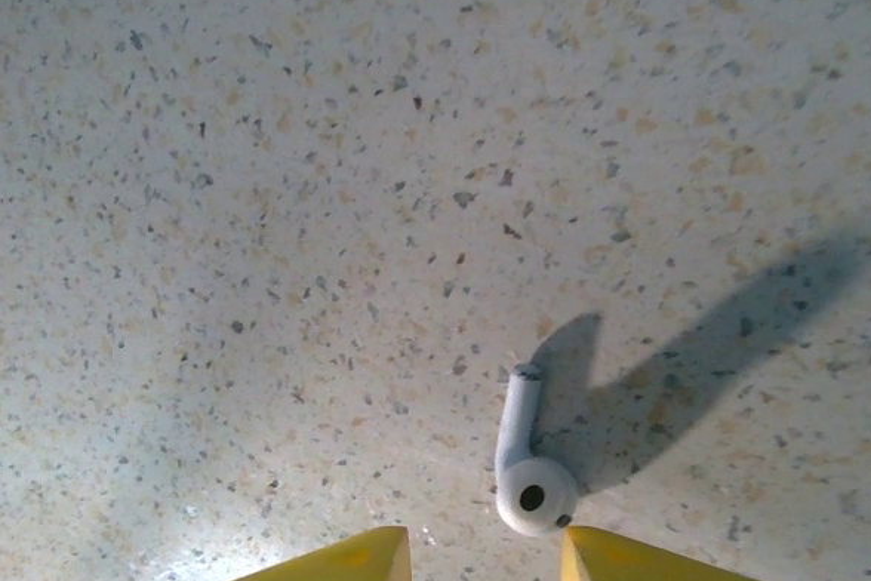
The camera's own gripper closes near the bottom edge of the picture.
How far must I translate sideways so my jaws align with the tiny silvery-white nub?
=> Right: 11 mm.
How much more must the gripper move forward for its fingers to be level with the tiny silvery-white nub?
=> 23 mm.
